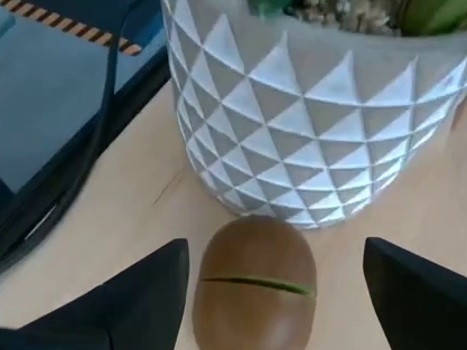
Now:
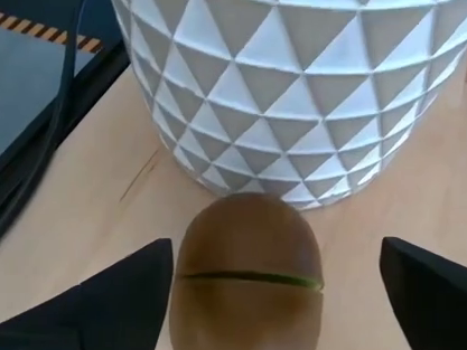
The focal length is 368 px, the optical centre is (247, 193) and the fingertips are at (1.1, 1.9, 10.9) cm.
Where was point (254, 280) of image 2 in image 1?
[261, 286]
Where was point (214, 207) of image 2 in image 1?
[232, 225]
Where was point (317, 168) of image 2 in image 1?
[319, 200]
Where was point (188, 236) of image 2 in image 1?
[210, 248]
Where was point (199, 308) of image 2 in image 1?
[216, 304]
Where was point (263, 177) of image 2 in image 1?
[275, 203]
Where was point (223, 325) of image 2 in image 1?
[235, 319]
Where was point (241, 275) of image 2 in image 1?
[251, 282]
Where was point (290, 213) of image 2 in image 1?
[295, 235]
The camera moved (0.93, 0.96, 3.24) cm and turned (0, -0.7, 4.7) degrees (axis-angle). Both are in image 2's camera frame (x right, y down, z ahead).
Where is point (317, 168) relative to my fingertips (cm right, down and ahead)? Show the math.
Same point in image 1: (319, 200)
Lens distortion: small
Corrected for the turn = (319, 200) rotated by (0, 0.7, -4.7) degrees = (324, 194)
Parallax in y = 194 - 168 = 26 px
Pixels from centre = 194 - 193 = 1 px
Depth = (focal length · move down - pixels from centre · move ahead) / parallax = (368 · 0.96 - 1 · 3.24) / 26 = (353.28 - 3.24) / 26 = 350.04 / 26 = 13.5 cm
Right of the camera = (x - centre x) · depth / focal length = (317 - 247) · 13.5 / 368 = 2.6 cm
Down from the camera = (y - centre y) · depth / focal length = (168 - 193) · 13.5 / 368 = -0.9 cm
From the fingertips = (right, down, depth) - fingertips = (2.6, -0.9, 13.5) - (1.1, 1.9, 10.9) = (1.5, -2.8, 2.6) cm
If I closed now, would that point be between the fingertips? no
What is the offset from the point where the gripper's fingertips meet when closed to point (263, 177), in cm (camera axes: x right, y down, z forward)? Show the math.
Same point in image 1: (275, 203)
Lens distortion: small
Corrected for the turn = (275, 203) rotated by (0, 0.7, -4.7) degrees = (280, 200)
Parallax in y = 200 - 177 = 23 px
Pixels from centre = 200 - 193 = 7 px
Depth = (focal length · move down - pixels from centre · move ahead) / parallax = (368 · 0.96 - 7 · 3.24) / 23 = (353.28 - 22.68) / 23 = 330.6 / 23 = 14.4 cm
Right of the camera = (x - centre x) · depth / focal length = (263 - 247) · 14.4 / 368 = 0.6 cm
Down from the camera = (y - centre y) · depth / focal length = (177 - 193) · 14.4 / 368 = -0.6 cm
From the fingertips = (right, down, depth) - fingertips = (0.6, -0.6, 14.4) - (1.1, 1.9, 10.9) = (-0.5, -2.5, 3.5) cm
If I closed now, would that point be between the fingertips? no
